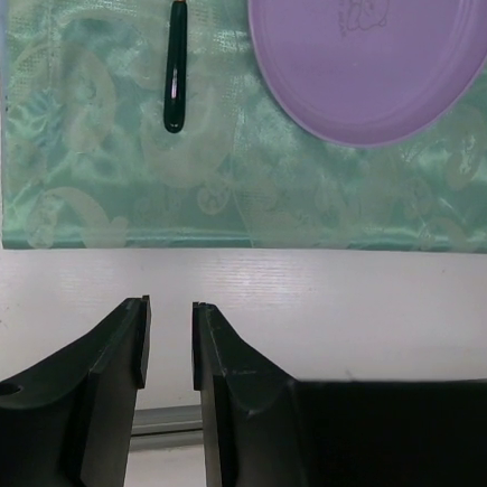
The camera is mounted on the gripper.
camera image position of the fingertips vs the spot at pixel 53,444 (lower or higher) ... Higher
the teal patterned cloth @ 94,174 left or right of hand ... Left
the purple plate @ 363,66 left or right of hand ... Right
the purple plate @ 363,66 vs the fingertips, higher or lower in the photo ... Higher
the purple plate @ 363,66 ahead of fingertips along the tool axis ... 24.1 cm
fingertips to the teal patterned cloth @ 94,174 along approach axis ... 16.7 cm
